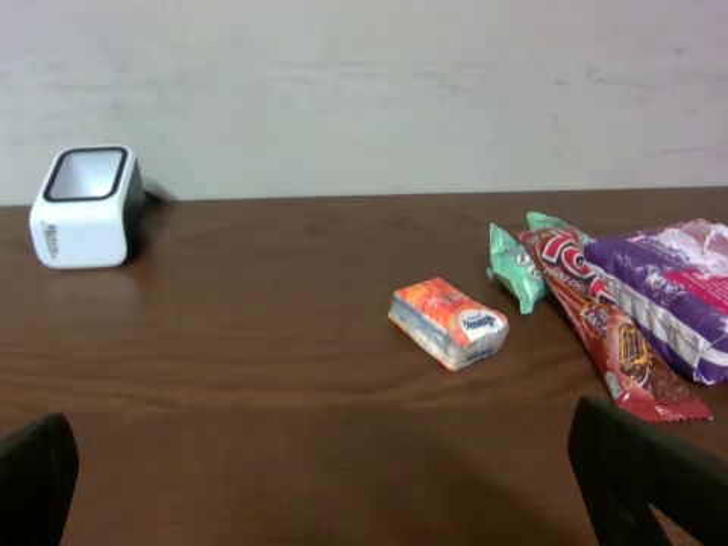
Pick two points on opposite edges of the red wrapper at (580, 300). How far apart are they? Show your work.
Actual span ≈ 16.9 cm
Edge pixels: (528, 232), (673, 421)
Span in pixels = √((673 - 528)² + (421 - 232)²) = 238 px
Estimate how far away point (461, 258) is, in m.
0.481
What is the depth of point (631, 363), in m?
0.314
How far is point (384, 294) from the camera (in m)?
0.430
